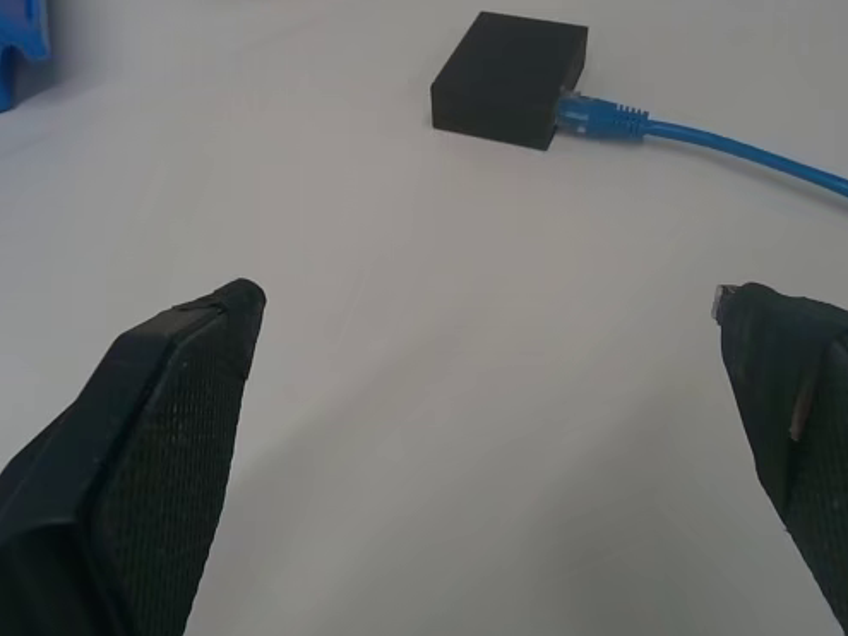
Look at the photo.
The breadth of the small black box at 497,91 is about 4 centimeters.
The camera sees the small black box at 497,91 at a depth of 23 centimeters.
